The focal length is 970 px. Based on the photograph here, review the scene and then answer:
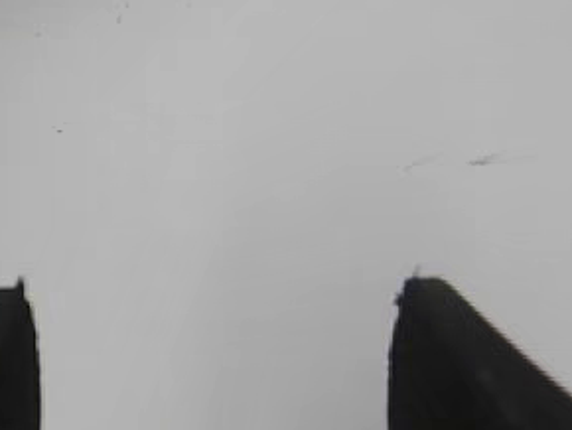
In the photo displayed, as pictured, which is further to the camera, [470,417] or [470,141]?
[470,141]

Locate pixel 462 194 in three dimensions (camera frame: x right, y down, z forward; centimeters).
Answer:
(7.0, -0.8, 39.1)

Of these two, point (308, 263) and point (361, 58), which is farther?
point (361, 58)

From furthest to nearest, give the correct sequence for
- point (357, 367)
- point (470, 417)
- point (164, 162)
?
point (164, 162) → point (357, 367) → point (470, 417)

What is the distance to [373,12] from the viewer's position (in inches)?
17.14

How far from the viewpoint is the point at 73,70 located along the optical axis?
1.347ft

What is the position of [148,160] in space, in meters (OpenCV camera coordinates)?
(-0.056, -0.022, 0.390)

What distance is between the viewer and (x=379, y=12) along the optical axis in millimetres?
436

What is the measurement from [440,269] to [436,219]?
21 millimetres

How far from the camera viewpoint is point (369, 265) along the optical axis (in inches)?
14.66

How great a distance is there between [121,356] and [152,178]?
0.07m

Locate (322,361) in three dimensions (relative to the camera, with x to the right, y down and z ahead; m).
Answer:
(0.013, 0.053, 0.352)

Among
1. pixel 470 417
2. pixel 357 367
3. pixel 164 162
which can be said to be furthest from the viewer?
pixel 164 162

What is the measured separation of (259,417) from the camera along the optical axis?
13.43 inches

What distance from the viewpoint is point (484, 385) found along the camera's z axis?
0.10m

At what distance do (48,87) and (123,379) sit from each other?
5.32 inches

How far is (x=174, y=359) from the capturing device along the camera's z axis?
349 mm

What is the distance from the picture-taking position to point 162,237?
37.3 centimetres

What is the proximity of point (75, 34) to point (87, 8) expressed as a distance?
1.5 cm

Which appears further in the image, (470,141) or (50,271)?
(470,141)

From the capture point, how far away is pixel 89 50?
1.366 ft

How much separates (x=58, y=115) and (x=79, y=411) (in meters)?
0.13

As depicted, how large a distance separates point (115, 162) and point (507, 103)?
0.547 ft
